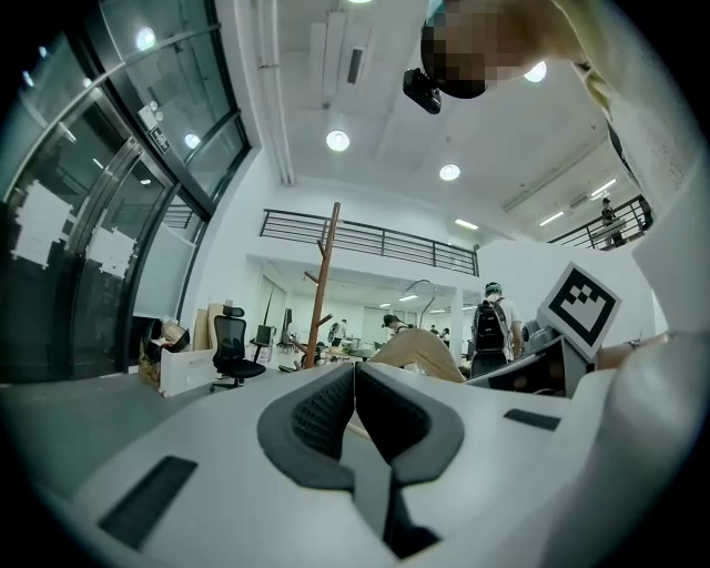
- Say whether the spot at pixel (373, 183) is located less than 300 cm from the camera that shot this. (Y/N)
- N
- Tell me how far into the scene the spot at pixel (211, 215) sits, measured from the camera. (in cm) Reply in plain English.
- Measured from the camera, the spot at pixel (211, 215) is 242.9 cm away.
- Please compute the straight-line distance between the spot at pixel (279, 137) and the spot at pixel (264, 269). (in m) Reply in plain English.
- The distance from the spot at pixel (279, 137) to the spot at pixel (264, 269) is 3.809 m.
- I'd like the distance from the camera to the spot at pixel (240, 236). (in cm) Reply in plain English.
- From where the picture was taken, the spot at pixel (240, 236) is about 325.5 cm away.
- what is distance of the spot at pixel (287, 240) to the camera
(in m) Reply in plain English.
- The z-distance from the camera to the spot at pixel (287, 240) is 4.009 m.
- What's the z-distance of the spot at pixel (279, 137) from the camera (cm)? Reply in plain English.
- The spot at pixel (279, 137) lies at roughly 307.4 cm from the camera.
